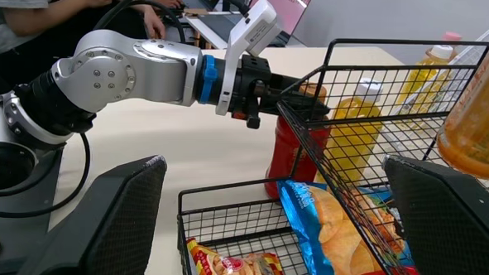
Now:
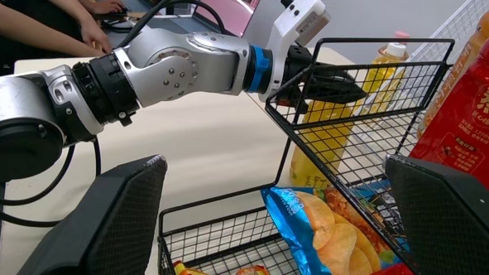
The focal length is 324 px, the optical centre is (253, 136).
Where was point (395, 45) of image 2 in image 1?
[441, 47]
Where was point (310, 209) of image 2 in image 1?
[320, 204]
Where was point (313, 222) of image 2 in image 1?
[321, 216]
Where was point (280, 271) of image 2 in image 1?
[290, 261]
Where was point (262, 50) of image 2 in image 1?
moved
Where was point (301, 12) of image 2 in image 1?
moved
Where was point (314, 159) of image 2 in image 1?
[310, 152]
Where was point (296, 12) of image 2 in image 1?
moved
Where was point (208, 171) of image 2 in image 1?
[236, 162]
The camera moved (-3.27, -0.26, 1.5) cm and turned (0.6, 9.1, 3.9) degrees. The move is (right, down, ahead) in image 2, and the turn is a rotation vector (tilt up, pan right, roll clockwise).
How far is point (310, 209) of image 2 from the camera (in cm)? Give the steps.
Match in image 1: (320, 204)
Lens distortion: small
Corrected for the turn = (320, 204) rotated by (-0.6, -9.1, -3.9) degrees = (272, 203)
Parallax in x = 272 - 310 = -38 px
Pixels from centre = 272 - 253 = 19 px
Depth = (focal length × move right - pixels from centre × move ahead) / parallax = (324 × (-3.27) - 19 × 1.5) / (-38) = (-1059.48 - 28.5) / (-38) = -1087.98 / (-38) = 28.6 cm
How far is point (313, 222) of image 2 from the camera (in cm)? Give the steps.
Match in image 1: (321, 216)
Lens distortion: small
Corrected for the turn = (321, 216) rotated by (-0.6, -9.1, -3.9) degrees = (274, 215)
Parallax in x = 274 - 313 = -39 px
Pixels from centre = 274 - 253 = 21 px
Depth = (focal length × move right - pixels from centre × move ahead) / parallax = (324 × (-3.27) - 21 × 1.5) / (-39) = (-1059.48 - 31.5) / (-39) = -1090.98 / (-39) = 28.0 cm
